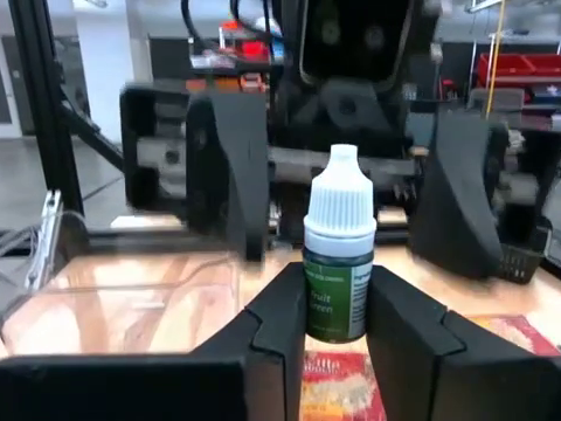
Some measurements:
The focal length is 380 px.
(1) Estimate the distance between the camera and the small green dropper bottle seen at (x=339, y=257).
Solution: 0.092m
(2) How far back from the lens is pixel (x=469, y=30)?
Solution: 4.436m
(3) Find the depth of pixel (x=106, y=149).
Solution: 0.574m
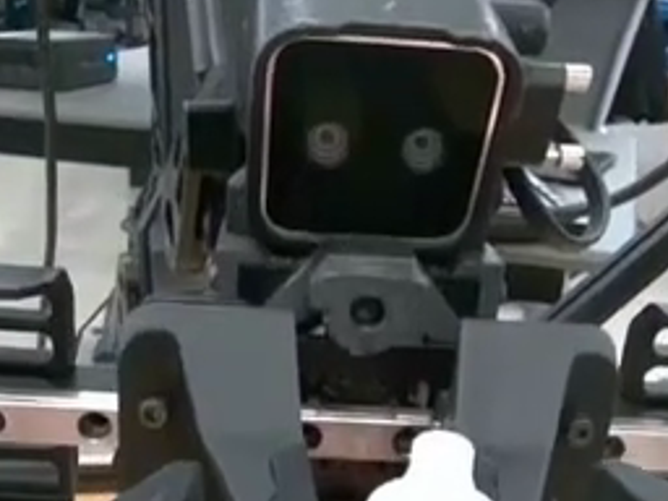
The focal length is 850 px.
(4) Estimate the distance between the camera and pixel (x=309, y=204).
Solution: 0.177m
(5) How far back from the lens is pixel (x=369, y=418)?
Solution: 0.165m
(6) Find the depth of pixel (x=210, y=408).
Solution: 0.132m
